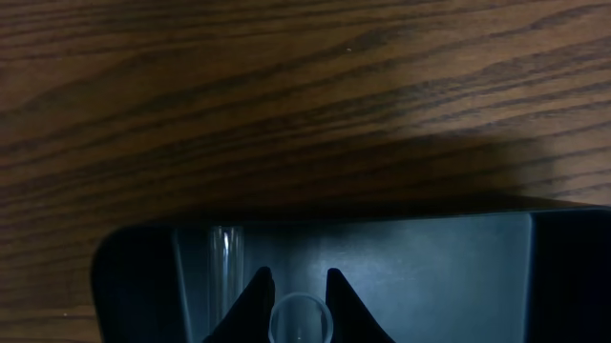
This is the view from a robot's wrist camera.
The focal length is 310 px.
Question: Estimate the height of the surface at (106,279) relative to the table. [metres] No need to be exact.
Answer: 0.04 m

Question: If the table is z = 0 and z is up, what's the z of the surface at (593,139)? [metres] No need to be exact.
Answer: 0.00 m

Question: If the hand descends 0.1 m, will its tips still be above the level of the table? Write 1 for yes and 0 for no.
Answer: 0

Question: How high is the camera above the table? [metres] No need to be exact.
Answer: 0.14 m

